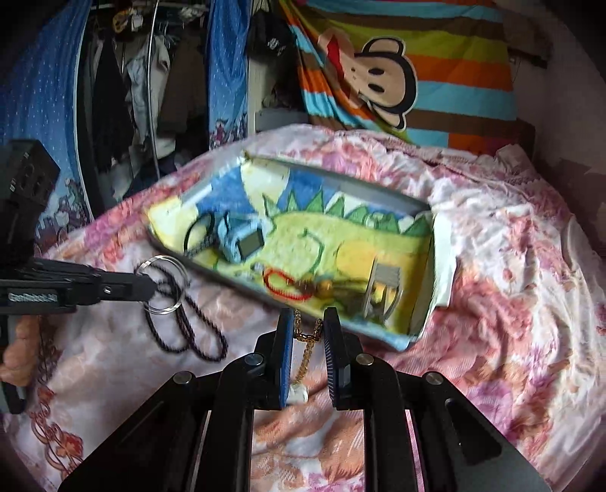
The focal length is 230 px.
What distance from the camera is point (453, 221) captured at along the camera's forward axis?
405 millimetres

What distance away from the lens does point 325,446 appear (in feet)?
0.378

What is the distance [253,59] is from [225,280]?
57.98 inches

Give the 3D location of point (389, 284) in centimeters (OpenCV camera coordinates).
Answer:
(7.1, 2.4, 18.5)

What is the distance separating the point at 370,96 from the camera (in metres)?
1.160

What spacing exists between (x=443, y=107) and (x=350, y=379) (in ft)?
5.362

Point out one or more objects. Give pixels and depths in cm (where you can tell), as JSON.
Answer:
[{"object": "pendant", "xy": [297, 395]}, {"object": "tray", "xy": [211, 270], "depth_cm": 22.5}, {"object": "ring", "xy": [162, 284]}, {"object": "beads", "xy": [193, 333], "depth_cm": 19.9}, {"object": "chain", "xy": [308, 347]}, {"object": "watch", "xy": [242, 242], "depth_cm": 24.7}]

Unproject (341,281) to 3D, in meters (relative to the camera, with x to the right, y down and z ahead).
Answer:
(0.040, 0.028, 0.253)

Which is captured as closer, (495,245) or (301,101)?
(495,245)

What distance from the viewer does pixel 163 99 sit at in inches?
28.59

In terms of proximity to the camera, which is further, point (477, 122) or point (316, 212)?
point (477, 122)

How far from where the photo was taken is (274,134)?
618 millimetres

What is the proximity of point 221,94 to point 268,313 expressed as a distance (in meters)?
1.145

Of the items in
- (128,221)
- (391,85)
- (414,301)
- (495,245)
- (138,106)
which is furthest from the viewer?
(391,85)

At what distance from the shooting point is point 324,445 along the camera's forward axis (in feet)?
0.381

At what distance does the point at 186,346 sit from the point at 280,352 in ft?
0.511

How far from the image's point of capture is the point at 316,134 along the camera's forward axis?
676mm

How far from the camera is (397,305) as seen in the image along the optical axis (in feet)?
0.765
